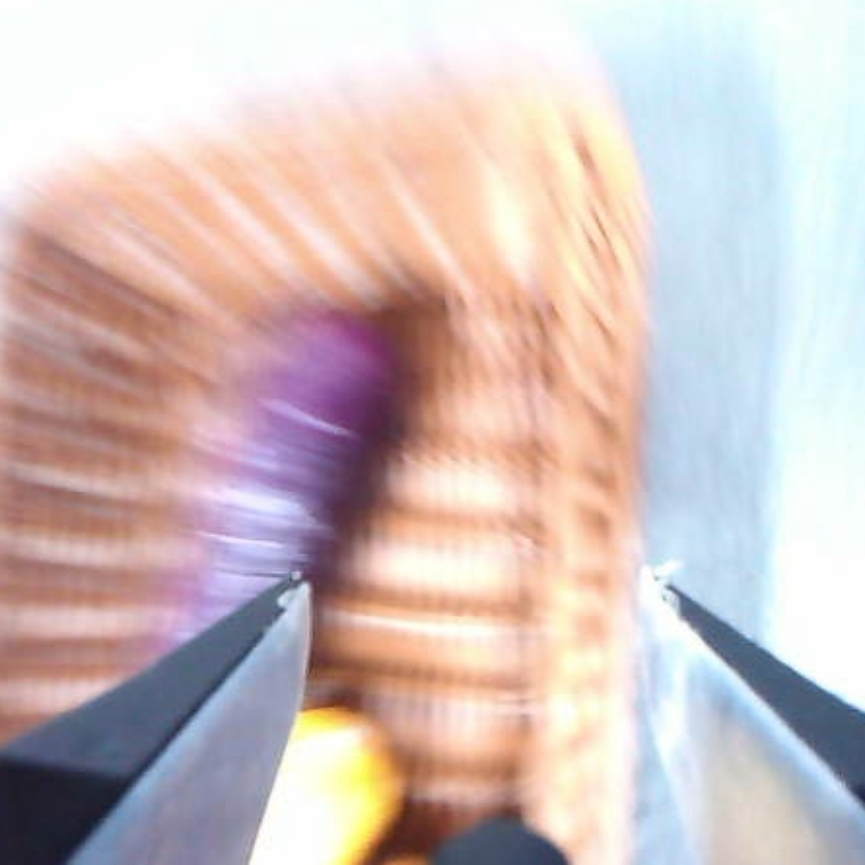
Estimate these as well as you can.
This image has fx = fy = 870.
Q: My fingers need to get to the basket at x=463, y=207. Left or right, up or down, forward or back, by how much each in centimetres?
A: 0.6 to the left, 4.4 up, 10.9 forward
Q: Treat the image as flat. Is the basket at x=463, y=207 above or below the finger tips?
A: above
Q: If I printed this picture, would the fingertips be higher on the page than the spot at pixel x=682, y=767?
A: yes
